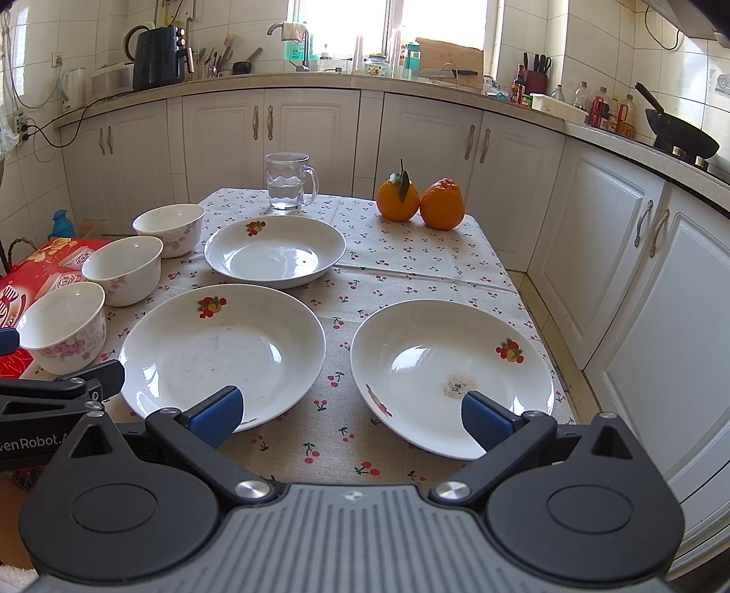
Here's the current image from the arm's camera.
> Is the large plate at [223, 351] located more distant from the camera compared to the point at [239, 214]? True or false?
False
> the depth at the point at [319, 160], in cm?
The camera is 125.9 centimeters from the point at [319, 160].
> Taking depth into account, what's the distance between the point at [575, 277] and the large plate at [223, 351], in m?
About 1.210 meters.
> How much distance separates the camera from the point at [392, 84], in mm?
Around 1020 millimeters.
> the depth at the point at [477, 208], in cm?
131.8 centimeters, roughly.
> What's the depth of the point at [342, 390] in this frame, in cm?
Its depth is about 28.4 centimeters.
